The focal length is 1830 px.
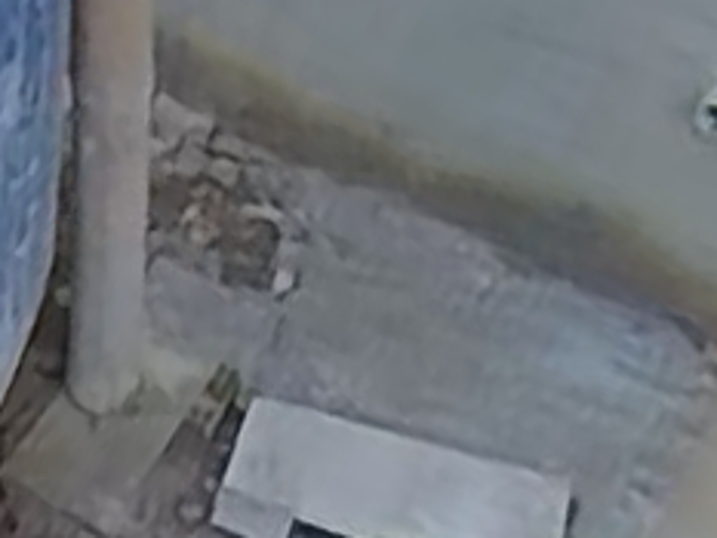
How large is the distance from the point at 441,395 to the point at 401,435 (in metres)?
0.076

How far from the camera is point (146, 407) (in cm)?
146.3

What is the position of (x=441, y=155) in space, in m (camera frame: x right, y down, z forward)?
(0.070, -0.097, 1.574)

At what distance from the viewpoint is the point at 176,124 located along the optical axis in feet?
5.484

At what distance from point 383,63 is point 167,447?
14.86 inches

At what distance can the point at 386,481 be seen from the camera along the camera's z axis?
4.573 ft

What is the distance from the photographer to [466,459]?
56.00 inches

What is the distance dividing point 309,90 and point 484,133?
17.4 cm

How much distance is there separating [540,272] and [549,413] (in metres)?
0.133

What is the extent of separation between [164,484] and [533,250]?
1.235ft

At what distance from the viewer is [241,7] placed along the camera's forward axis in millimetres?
1606

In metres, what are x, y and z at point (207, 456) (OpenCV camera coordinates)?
(-0.119, 0.149, 1.439)

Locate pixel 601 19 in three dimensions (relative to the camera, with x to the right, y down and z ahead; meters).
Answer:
(0.180, -0.186, 1.402)

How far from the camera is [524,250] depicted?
1.569 m

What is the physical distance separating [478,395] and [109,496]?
12.35 inches

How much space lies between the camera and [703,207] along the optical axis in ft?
4.708

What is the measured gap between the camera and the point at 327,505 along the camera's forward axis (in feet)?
4.560

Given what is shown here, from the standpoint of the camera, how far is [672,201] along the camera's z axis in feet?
4.761
